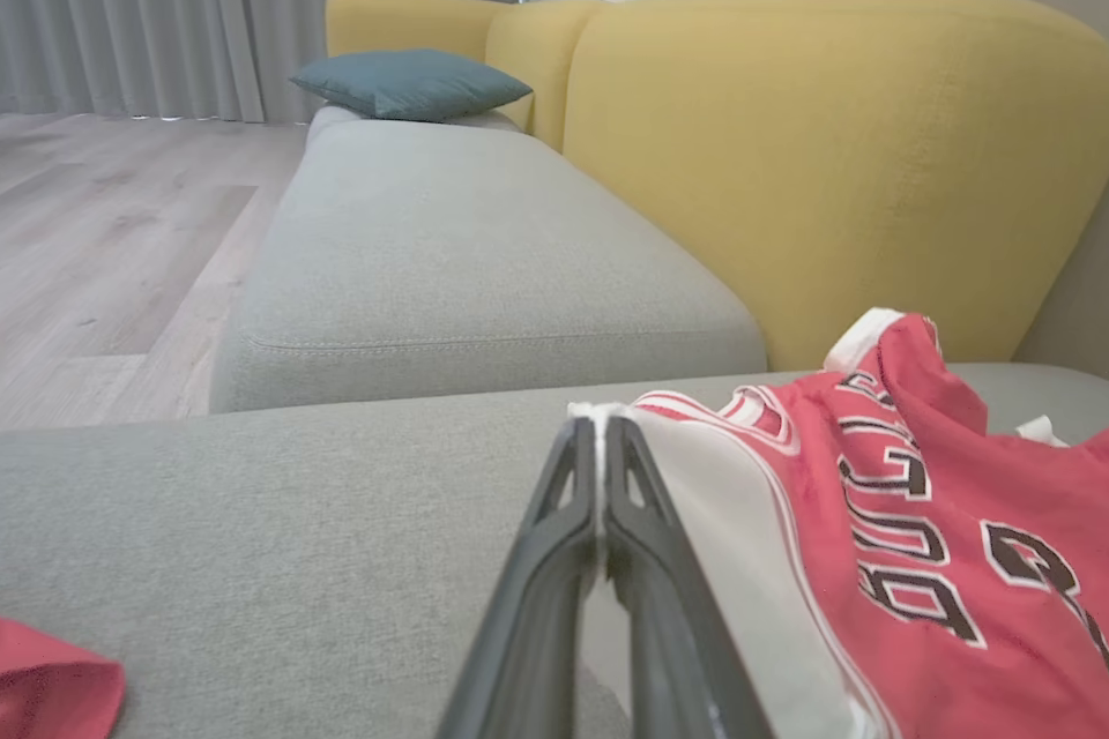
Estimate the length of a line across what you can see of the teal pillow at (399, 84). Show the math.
Physical size: about 62.1 cm
Edge pixels: (297, 84), (526, 84)
Apparent size = 526 - 297 = 229 px
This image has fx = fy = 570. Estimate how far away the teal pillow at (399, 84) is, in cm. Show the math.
Distance = focal length * physical size / apparent size = 570 * 62.1 / 229 = 154.6 cm
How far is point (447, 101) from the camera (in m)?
1.434
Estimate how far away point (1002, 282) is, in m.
0.605
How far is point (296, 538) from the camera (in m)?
0.242
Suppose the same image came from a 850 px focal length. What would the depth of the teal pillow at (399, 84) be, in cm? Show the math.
Distance = focal length * physical size / apparent size = 850 * 62.1 / 229 = 230.5 cm
